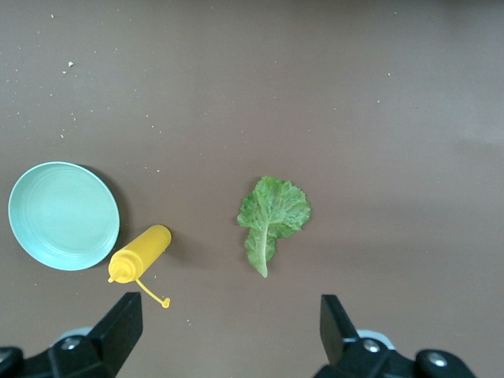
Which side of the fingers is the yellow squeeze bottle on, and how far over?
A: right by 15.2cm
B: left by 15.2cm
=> B
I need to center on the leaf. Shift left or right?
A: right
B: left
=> A
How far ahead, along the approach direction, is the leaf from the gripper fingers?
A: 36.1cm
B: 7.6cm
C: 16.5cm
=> A
